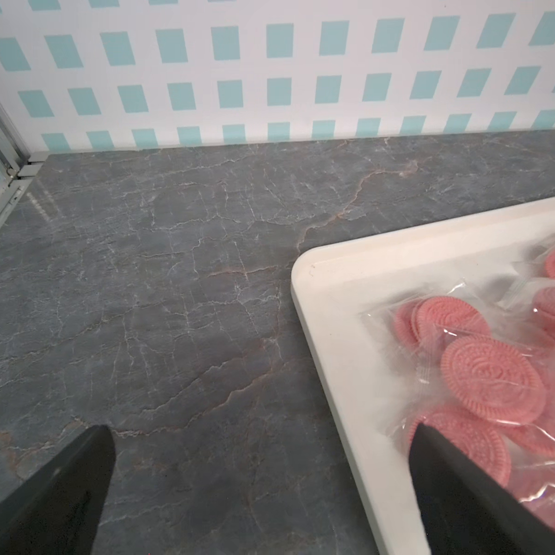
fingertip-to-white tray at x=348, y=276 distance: 17.2 cm.
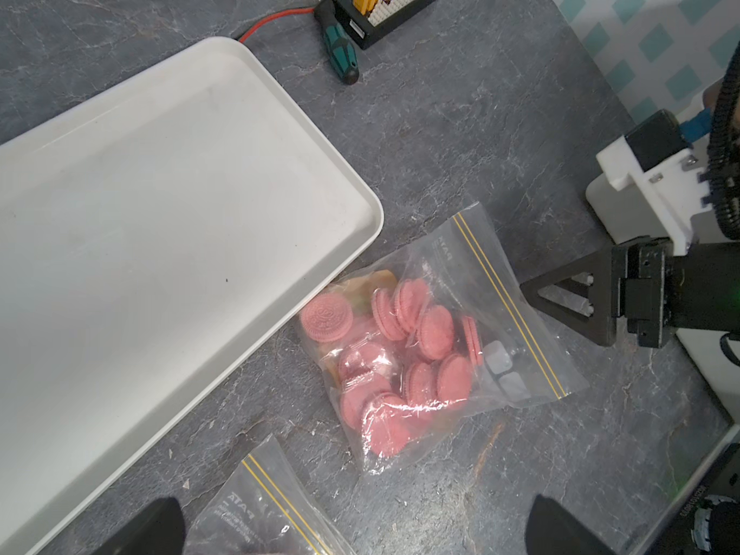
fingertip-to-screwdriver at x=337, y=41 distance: 40.4 cm.
